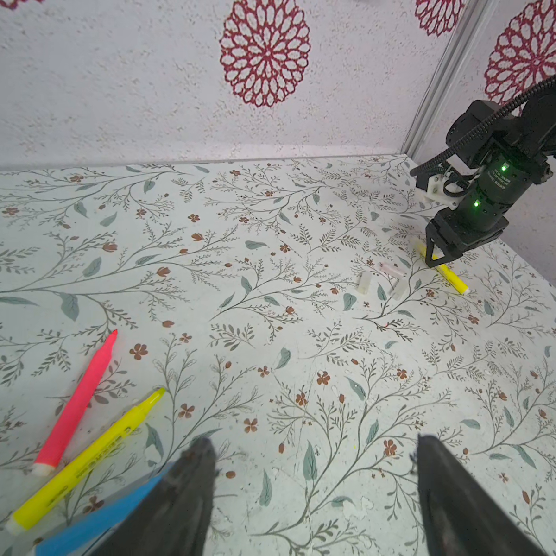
Prompt: If the yellow pen at (37, 506) were moved to the right, would it end up farther from the gripper?
Response: Nope.

Prompt: Must the blue pen at (109, 516) go left or right to be in the horizontal centre of the picture?
Response: Right.

Prompt: Which way in the image should the gripper move, vertically, to close in on the yellow pen at (37, 506)? Reply with up or down.
Response: Down.

